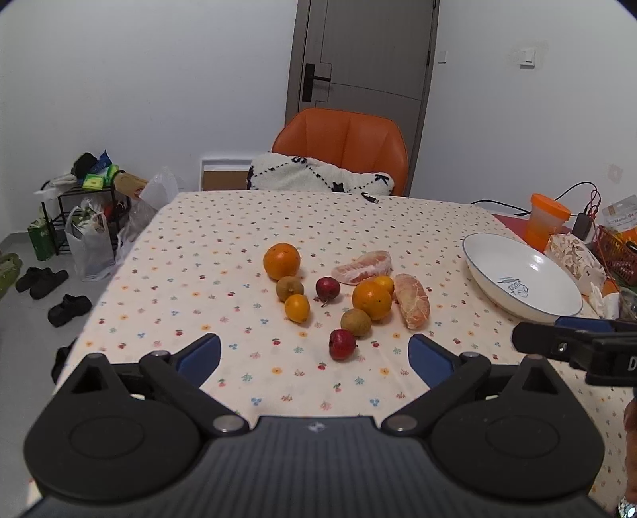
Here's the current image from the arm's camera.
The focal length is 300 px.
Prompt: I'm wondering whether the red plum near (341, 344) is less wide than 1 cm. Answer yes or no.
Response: no

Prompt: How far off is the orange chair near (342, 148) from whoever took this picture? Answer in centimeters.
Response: Estimated at 99.5 cm.

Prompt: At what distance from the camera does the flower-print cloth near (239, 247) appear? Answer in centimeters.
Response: It's 37.5 cm away.

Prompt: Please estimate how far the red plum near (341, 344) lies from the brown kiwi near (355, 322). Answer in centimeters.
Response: Looks like 2.9 cm.

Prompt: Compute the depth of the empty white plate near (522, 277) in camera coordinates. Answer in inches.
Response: 14.8 in from the camera.

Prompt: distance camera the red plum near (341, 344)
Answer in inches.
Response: 9.1 in, roughly.

